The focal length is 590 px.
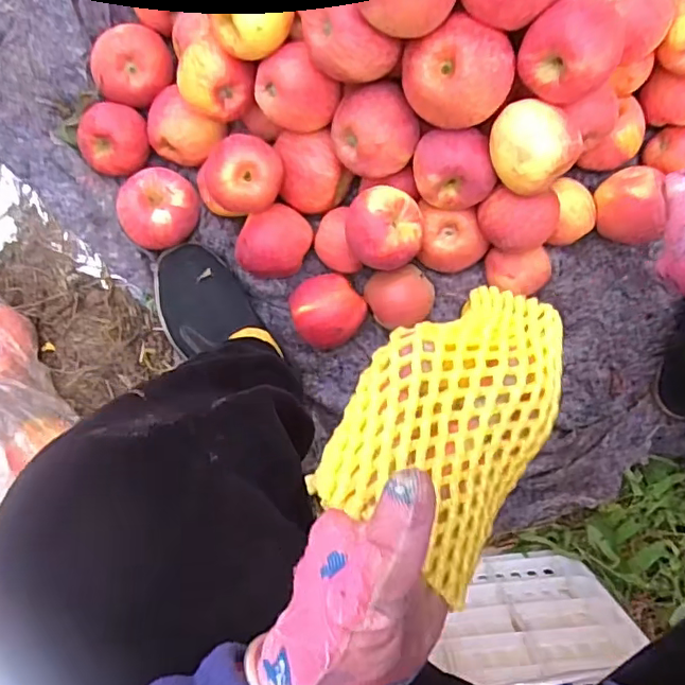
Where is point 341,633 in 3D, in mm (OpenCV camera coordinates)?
(0, 98, 199)

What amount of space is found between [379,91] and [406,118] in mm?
35

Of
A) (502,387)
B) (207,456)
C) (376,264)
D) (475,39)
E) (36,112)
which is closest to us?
(502,387)

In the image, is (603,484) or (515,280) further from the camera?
(603,484)

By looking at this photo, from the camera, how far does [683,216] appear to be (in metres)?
0.435

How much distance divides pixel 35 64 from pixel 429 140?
45.5 cm

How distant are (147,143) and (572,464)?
594mm

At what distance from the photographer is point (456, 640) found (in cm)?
54.7

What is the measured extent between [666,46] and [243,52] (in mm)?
373

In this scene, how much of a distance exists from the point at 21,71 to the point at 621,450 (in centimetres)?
79.9

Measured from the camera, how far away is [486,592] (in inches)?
25.16

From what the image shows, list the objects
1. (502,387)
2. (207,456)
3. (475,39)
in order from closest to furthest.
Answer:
(502,387), (207,456), (475,39)

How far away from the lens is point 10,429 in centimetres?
63.6

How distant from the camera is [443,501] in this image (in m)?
0.241

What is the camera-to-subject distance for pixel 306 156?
1.968 ft

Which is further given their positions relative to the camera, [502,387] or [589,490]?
[589,490]

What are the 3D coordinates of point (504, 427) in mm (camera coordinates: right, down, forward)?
(69, 36, 252)

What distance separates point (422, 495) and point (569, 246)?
54.7 centimetres

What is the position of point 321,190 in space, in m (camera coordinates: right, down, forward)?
(-0.021, -0.156, 0.609)

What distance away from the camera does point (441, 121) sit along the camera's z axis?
50.8 centimetres

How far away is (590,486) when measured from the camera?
26.84 inches

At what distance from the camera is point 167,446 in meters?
0.316

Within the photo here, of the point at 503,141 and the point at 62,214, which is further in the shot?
the point at 62,214
